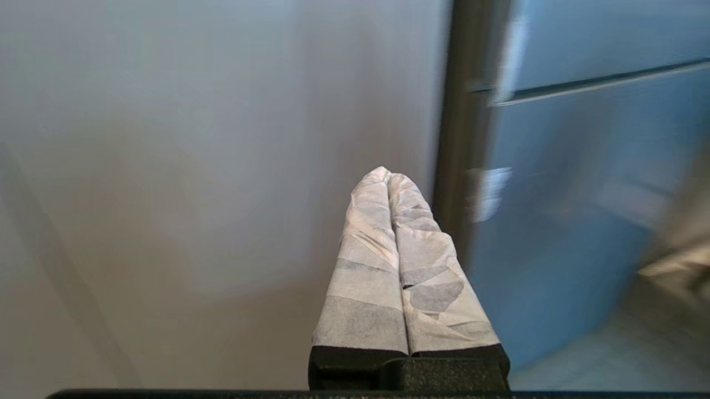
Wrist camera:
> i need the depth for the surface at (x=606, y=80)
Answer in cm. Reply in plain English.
Depth: 55.7 cm.
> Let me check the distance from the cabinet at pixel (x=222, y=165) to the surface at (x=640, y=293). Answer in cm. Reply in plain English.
Somewhere around 143.8 cm.
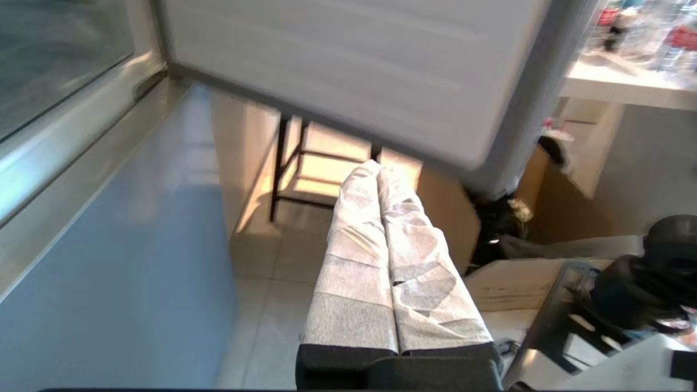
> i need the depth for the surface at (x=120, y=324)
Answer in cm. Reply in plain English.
Depth: 49.5 cm.
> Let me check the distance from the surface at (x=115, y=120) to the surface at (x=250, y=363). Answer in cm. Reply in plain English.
Somewhere around 87.4 cm.
